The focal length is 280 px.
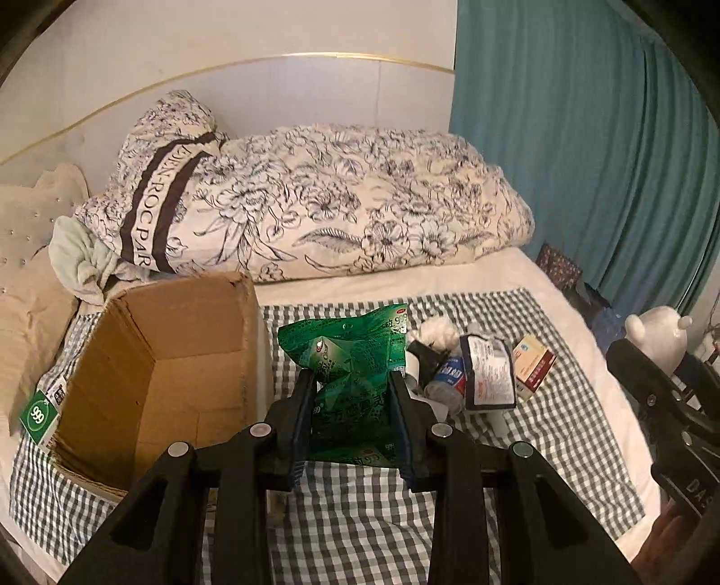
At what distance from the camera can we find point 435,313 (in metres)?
0.482

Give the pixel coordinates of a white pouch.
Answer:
(488,378)

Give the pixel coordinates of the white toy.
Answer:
[656, 335]

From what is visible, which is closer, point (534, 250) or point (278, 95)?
point (278, 95)

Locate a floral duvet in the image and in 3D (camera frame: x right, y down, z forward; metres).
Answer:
(338, 216), at (-0.021, -0.181, 0.526)

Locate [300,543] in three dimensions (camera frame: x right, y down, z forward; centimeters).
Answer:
(-5.3, 25.5, 21.8)

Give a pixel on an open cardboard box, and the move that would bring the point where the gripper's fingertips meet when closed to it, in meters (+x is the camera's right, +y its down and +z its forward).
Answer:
(181, 360), offset (-0.276, 0.050, 0.261)

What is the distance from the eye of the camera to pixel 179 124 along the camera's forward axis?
563 mm

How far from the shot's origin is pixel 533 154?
1093mm

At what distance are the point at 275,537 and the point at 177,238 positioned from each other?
517 millimetres

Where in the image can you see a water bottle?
[448, 382]

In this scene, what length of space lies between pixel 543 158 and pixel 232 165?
156.8 cm

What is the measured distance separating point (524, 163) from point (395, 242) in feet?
4.043

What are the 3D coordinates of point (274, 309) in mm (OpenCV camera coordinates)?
(-136, 2, 495)

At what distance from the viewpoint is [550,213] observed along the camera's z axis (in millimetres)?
1352

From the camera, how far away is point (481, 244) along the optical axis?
613mm

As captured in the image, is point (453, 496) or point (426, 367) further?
point (426, 367)

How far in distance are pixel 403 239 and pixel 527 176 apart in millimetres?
1246

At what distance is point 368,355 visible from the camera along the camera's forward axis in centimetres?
11.7

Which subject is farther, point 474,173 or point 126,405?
point 474,173

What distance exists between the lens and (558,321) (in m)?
0.472

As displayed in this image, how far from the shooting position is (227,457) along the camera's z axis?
62 millimetres

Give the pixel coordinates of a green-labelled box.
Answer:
(39,411)
